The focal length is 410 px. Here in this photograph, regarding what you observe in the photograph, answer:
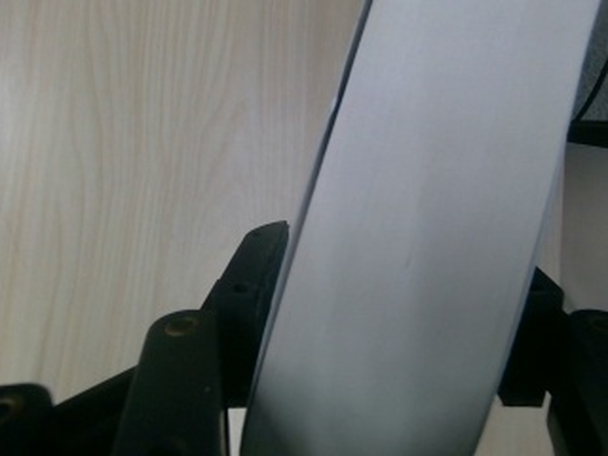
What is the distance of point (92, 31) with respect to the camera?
0.340 metres

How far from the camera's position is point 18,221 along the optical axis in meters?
0.334

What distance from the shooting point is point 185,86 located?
1.073 feet

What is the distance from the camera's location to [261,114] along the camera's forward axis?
0.318 m

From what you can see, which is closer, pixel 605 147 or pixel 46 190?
pixel 46 190

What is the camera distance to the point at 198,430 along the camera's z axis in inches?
2.07

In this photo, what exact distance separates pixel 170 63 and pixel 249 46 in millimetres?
64

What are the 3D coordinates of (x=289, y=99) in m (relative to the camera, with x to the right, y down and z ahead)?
(-0.010, -0.098, 0.316)

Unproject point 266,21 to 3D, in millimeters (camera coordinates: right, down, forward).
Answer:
(-28, -161, 324)

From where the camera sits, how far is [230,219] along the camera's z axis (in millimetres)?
313

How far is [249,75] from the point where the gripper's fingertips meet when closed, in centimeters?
25.1

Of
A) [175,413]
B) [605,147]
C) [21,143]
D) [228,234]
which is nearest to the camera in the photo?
[175,413]

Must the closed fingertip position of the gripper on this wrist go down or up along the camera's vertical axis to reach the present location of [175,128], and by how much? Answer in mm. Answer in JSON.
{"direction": "up", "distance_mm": 85}

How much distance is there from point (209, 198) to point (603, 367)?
286mm

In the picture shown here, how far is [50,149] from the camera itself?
33.6 cm

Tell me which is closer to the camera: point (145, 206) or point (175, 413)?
point (175, 413)

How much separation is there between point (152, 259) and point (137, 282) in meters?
0.020

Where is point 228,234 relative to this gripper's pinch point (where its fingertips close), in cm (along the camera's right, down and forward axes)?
(-7.2, -0.3, 20.0)

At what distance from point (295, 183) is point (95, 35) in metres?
0.203

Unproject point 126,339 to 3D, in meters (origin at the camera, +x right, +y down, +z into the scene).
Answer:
(-0.131, 0.083, 0.315)

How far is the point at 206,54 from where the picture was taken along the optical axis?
1.074ft

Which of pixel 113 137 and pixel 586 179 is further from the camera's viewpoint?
pixel 586 179

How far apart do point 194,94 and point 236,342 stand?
0.935 feet

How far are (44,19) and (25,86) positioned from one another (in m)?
0.057

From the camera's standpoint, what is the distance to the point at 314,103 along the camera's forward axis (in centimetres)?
31.3

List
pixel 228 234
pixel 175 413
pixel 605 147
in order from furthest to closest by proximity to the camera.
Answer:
pixel 605 147 → pixel 228 234 → pixel 175 413

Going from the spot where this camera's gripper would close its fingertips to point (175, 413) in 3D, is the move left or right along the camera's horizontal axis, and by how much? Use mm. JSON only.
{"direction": "left", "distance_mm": 34}
